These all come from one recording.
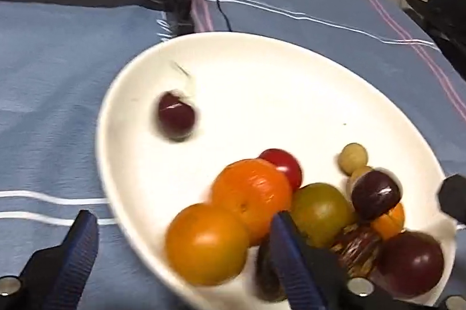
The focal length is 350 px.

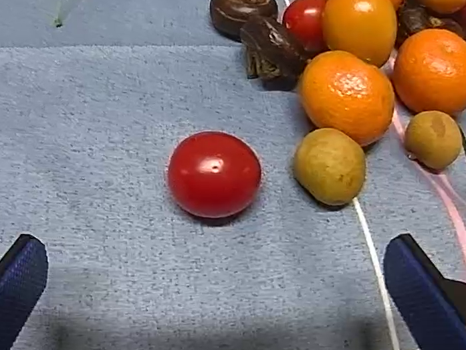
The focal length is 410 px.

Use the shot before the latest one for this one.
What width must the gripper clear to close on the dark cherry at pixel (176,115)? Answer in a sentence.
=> Width-wise, the dark cherry at pixel (176,115) comes in at 1.1 in.
